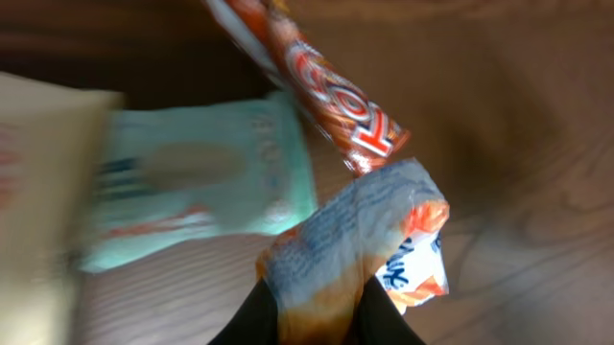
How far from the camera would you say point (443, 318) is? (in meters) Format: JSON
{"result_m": 0.249}
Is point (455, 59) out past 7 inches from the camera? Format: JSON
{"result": true}
